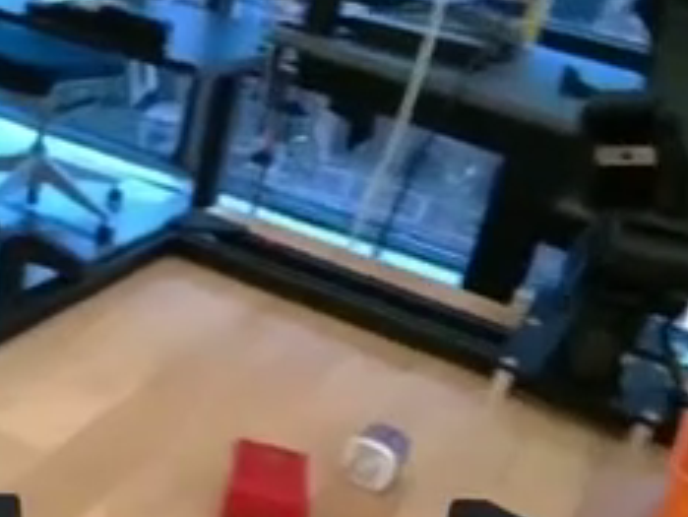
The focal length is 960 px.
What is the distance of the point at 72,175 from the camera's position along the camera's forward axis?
3559mm

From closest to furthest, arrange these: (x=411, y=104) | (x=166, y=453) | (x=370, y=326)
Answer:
1. (x=166, y=453)
2. (x=370, y=326)
3. (x=411, y=104)

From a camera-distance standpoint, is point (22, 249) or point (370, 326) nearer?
point (22, 249)

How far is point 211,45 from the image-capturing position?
2398 mm

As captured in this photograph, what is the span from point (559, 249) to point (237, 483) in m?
0.769

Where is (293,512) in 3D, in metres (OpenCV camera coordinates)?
(-0.028, 0.140, 0.525)

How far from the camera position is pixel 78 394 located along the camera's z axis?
24.22 inches

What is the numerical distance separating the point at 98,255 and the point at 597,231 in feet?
1.301

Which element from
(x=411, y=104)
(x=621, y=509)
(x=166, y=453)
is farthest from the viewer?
(x=411, y=104)

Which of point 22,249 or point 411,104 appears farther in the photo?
point 411,104

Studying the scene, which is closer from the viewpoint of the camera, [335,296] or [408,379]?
[408,379]

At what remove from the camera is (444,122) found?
49.44 inches

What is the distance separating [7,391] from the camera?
1.932 feet

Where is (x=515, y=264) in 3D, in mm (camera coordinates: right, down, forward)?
(202, 11, 1250)

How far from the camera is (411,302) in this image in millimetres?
901

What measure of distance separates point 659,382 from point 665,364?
15 mm

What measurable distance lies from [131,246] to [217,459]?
30.2cm

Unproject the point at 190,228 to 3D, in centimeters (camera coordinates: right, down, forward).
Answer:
(-14.9, -2.9, 92.3)

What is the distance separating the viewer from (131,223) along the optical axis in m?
3.434

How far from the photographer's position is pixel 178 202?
12.026 feet

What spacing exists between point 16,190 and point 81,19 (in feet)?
4.305

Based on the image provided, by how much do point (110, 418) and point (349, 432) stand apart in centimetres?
17.1

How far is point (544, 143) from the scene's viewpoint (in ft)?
3.950
